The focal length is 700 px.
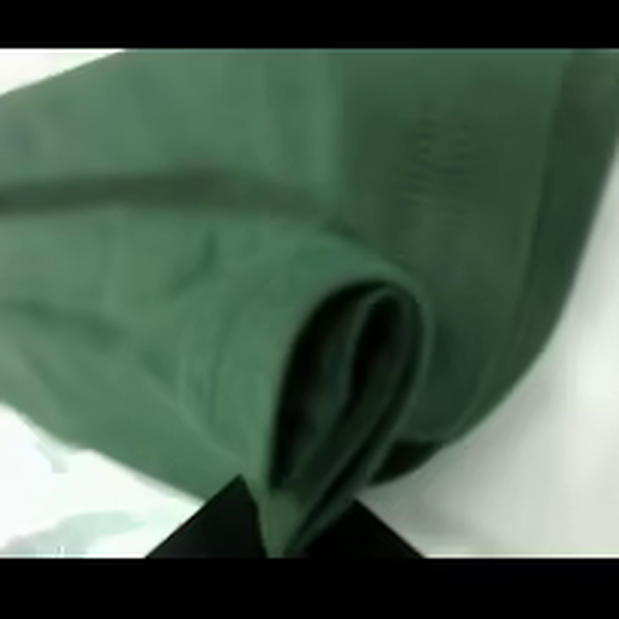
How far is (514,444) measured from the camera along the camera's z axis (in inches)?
7.39

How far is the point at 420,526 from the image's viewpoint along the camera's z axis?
21.5 centimetres

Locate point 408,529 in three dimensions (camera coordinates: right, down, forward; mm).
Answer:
(32, 71, 222)

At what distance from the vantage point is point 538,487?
187 mm

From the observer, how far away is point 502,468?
19.2cm

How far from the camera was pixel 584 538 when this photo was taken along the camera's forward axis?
18.4 cm

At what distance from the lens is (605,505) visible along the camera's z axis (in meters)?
0.178

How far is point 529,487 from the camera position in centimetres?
18.9

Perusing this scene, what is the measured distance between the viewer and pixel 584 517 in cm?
18.2

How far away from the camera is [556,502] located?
186 millimetres

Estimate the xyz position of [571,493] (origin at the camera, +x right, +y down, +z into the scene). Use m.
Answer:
(0.068, 0.048, 0.183)
